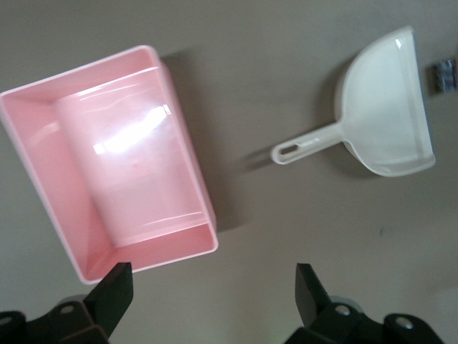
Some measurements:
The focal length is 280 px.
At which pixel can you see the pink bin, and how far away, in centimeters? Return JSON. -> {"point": [28, 143], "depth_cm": 42.3}
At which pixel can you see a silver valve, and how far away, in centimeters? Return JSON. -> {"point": null, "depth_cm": null}
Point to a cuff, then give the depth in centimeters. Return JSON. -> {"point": null, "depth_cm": null}
